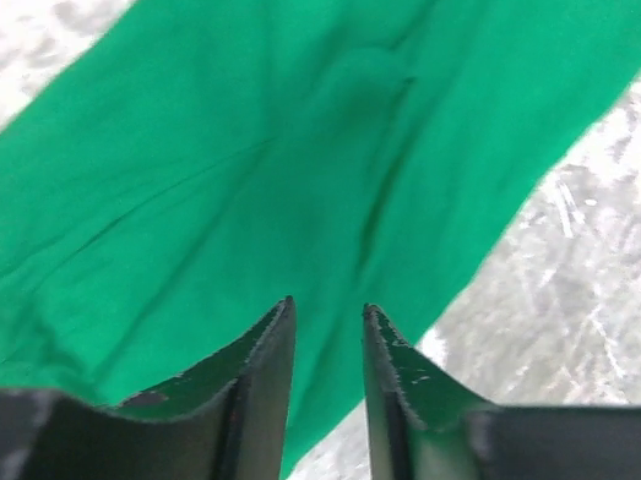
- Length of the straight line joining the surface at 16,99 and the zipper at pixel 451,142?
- I don't see the zipper anywhere in the frame.
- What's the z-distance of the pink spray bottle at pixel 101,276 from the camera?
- I can't spot any pink spray bottle.
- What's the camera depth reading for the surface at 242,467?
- Looking through the camera, the surface at 242,467 is about 0.077 m away.
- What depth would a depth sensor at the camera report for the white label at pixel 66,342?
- I don't see the white label anywhere in the frame.
